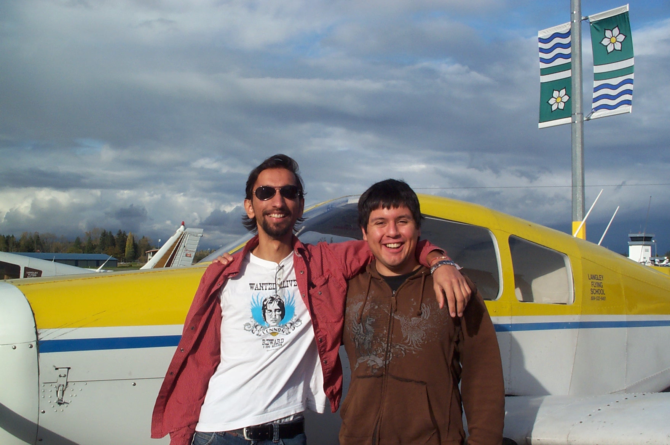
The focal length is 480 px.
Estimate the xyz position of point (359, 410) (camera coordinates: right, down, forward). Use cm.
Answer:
(10, 73, 189)

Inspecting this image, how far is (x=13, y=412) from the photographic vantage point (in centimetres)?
228

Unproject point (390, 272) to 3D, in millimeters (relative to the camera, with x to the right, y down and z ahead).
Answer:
(239, 214, 2090)

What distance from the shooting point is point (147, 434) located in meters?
2.48

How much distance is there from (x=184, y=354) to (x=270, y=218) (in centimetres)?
70

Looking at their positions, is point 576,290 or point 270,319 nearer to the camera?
point 270,319

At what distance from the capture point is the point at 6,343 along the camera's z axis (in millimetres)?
2293

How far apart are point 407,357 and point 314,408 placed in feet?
1.88

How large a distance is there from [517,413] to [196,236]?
18987mm

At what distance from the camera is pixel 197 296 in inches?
84.0

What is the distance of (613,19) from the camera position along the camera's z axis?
867 centimetres

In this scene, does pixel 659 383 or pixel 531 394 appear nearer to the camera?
pixel 531 394

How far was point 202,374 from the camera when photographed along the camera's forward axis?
2.10 m

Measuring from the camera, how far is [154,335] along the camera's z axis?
250 cm

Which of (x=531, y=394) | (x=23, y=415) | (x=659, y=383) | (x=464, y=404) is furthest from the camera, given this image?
(x=659, y=383)

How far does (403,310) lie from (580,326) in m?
2.37

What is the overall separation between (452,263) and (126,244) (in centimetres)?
6647

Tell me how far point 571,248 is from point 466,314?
2.38 meters

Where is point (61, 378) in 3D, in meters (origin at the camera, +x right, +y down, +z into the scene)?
(-1.34, 0.76, 2.37)

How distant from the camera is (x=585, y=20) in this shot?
879cm

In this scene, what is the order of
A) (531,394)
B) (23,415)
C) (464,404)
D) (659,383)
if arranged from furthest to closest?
(659,383)
(531,394)
(23,415)
(464,404)

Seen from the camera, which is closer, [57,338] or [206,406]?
[206,406]

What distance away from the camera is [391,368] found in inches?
74.5
